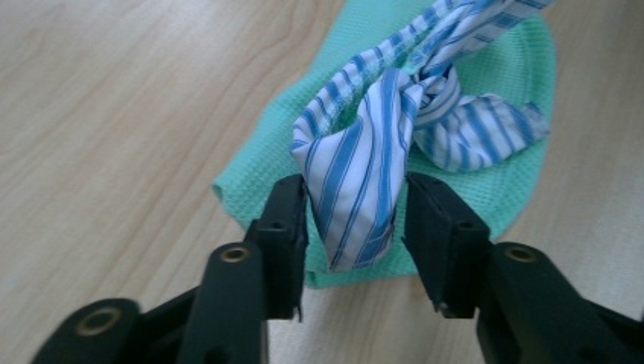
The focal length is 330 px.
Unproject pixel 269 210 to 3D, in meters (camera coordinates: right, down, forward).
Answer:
(-0.012, 0.007, 0.080)

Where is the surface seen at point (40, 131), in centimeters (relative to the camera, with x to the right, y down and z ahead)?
(-16.0, -2.9, 18.6)

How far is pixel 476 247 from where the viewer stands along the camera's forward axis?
0.070 meters

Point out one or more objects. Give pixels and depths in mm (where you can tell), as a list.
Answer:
- green cloth (266, 153): 134 mm
- striped tie (363, 172)

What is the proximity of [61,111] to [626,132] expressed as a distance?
11.72 inches

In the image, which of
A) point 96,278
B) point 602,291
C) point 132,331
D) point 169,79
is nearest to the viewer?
point 132,331

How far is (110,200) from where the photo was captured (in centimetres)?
16.7

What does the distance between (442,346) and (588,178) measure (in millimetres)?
101

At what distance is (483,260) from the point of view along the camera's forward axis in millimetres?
70

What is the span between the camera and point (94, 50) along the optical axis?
0.203 metres

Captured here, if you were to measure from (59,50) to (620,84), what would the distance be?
0.319 meters

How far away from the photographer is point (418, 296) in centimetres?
13.8

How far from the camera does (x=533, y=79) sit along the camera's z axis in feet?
0.535

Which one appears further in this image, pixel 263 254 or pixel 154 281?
pixel 154 281

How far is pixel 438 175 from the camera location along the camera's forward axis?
0.149 meters

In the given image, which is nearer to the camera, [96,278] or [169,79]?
[96,278]

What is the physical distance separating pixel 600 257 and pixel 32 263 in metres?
0.260

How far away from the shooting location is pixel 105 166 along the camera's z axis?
0.174 metres
